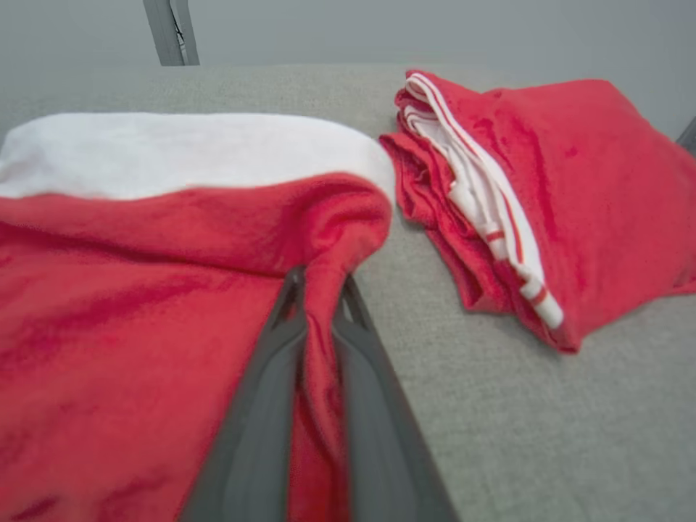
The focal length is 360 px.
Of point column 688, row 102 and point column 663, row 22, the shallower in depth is point column 663, row 22.
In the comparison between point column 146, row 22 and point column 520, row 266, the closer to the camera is point column 520, row 266.
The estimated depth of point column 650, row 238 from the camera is 171mm.
